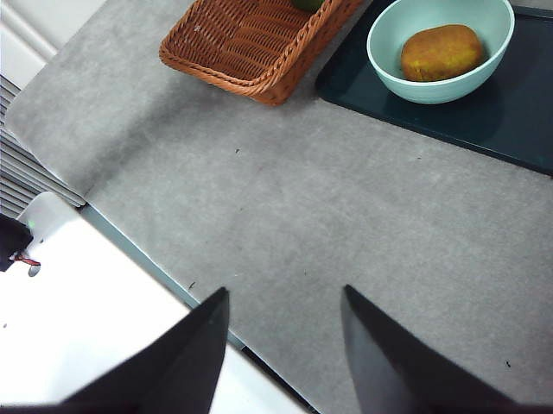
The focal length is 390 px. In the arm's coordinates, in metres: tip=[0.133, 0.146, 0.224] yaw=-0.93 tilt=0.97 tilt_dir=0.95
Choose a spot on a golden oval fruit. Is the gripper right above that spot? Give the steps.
Golden oval fruit: at (441, 52)
Spot straight below the gripper: (395, 378)
Error right in the picture ≈ 0.082 m
Error up in the picture ≈ 0.252 m
Picture right, in the arm's axes = (cos(yaw), sin(yaw)) = (cos(-0.93), sin(-0.93)) = (0.598, -0.802)
Picture up, in the arm's axes = (-sin(yaw), cos(yaw)) = (0.802, 0.598)
Move = error right × picture right + error up × picture up = 0.082 × (0.598, -0.802) + 0.252 × (0.802, 0.598) = (0.251, 0.085) m
Target = tip + move = (0.133, 0.146) + (0.251, 0.085) = (0.384, 0.231) m
Length of the move = √(0.251² + 0.085²) = 0.265 m
Lined up (within 0.02 m)? 0.265 ≥ 0.02, so no
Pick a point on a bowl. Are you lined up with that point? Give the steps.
Bowl: at (385, 39)
Spot straight below the gripper: (395, 378)
Error right in the picture ≈ 0.039 m, after correcting for the viewing angle (in raw pixels, the point is left of the landing spot)
Error up in the picture ≈ 0.294 m
Picture right, in the arm's axes = (cos(yaw), sin(yaw)) = (cos(-0.93), sin(-0.93)) = (0.598, -0.802)
Picture up, in the arm's axes = (-sin(yaw), cos(yaw)) = (0.802, 0.598)
Move = error right × picture right + error up × picture up = 0.039 × (0.598, -0.802) + 0.294 × (0.802, 0.598) = (0.259, 0.145) m
Target = tip + move = (0.133, 0.146) + (0.259, 0.145) = (0.392, 0.291) m
Length of the move = √(0.259² + 0.145²) = 0.297 m
Lined up (within 0.02 m)? 0.297 ≥ 0.02, so no
